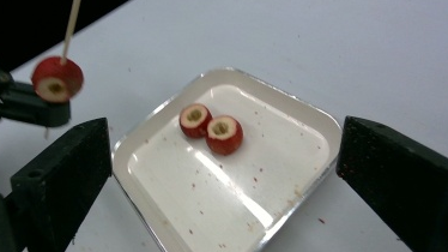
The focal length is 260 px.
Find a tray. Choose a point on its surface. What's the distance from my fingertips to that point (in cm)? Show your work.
Where the fingertips would meet: at (220, 125), depth ~ 11.2 cm
Tray: at (186, 207), depth ~ 19.5 cm
Forward = object depth - fingertip depth = 19.5 - 11.2 = 8.3 cm
Right of the fingertips ~ -1.9 cm
Down from the fingertips ~ 6.6 cm
Total distance = sqrt(forward**2 + right**2 + down**2) = sqrt(8.3**2 + (-1.9)**2 + 6.6**2) = 10.8 cm
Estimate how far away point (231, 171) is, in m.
0.20
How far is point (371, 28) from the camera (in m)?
0.27
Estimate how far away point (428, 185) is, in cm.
6.1
